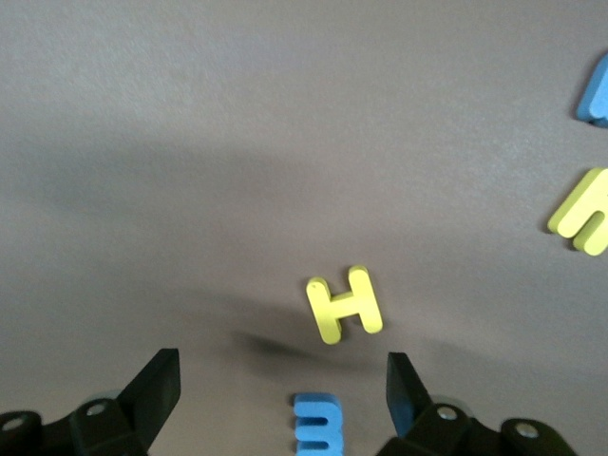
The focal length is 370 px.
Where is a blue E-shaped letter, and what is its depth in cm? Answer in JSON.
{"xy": [317, 426], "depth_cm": 18.1}
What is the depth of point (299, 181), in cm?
16.9
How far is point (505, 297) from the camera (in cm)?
17.1
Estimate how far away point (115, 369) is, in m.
0.191
